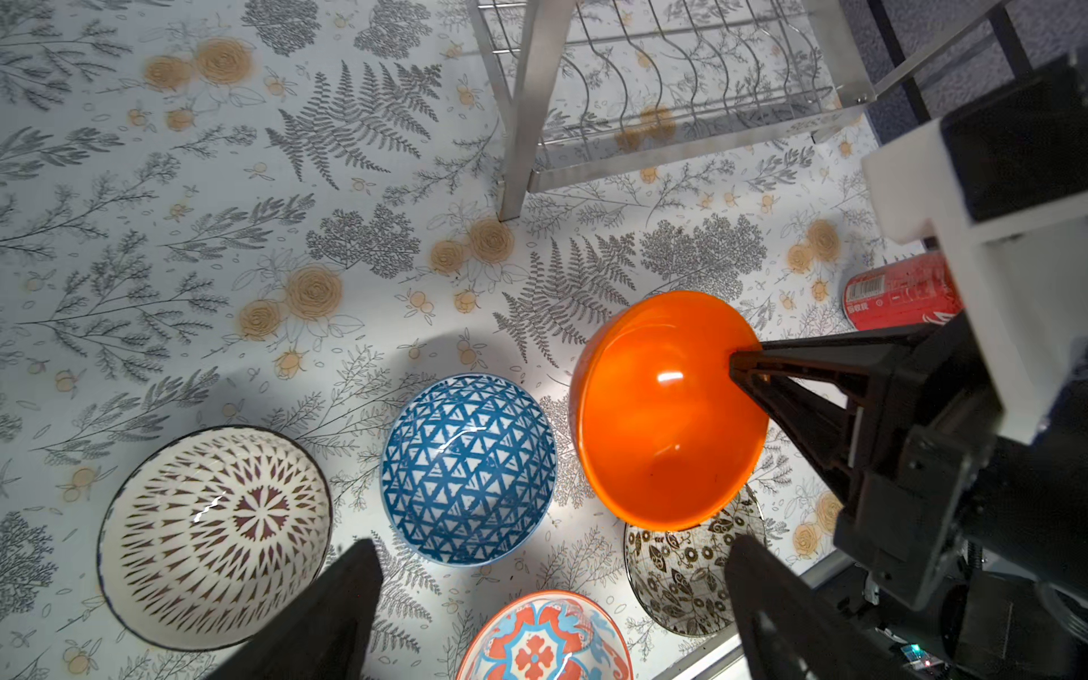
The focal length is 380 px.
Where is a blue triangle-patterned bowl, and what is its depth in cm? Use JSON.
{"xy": [470, 449], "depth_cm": 30.2}
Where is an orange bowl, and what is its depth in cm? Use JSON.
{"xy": [666, 428], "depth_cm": 22.2}
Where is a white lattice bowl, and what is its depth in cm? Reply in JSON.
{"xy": [213, 539], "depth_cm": 25.1}
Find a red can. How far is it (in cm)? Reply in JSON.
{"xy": [904, 293], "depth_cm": 34.9}
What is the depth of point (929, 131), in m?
0.10
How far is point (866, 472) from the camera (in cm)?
13.7
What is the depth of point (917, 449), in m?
0.12
